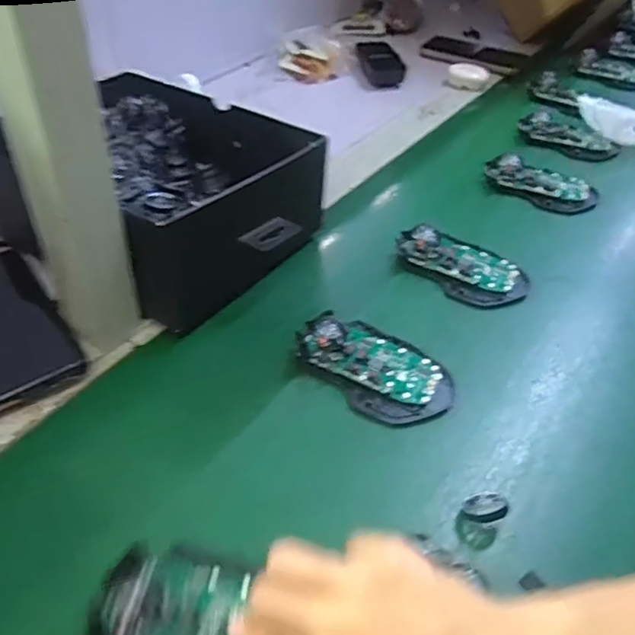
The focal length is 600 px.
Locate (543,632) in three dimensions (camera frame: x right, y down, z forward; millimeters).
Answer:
(85, 118, 226)

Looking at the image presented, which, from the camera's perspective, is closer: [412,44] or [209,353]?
[209,353]

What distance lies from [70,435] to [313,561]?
8.17 inches

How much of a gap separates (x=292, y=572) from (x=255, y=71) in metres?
0.792

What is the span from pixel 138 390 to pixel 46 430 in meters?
0.061

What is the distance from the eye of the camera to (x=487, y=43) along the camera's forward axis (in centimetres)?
105.3

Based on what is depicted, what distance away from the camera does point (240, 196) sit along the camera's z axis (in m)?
0.499

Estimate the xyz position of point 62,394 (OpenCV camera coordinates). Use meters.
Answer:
(-0.167, 0.050, 0.396)

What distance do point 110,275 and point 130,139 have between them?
212mm

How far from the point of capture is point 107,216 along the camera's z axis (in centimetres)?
38.0

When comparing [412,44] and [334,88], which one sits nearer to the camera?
[334,88]

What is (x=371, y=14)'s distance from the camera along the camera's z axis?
110.2 cm

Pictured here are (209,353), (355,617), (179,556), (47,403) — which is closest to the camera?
(355,617)

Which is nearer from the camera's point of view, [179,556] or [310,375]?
[179,556]

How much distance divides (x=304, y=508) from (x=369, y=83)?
66.5 cm

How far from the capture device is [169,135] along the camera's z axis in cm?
59.2

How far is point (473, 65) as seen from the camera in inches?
35.08

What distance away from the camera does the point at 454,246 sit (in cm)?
55.2

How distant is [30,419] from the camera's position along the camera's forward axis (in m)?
0.386

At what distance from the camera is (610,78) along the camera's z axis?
926 millimetres

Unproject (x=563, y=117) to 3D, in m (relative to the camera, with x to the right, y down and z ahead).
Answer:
(0.333, -0.271, 0.818)

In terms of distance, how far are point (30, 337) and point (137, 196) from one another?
6.43 inches

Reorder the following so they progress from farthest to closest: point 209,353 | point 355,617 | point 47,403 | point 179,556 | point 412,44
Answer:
point 412,44, point 209,353, point 47,403, point 179,556, point 355,617
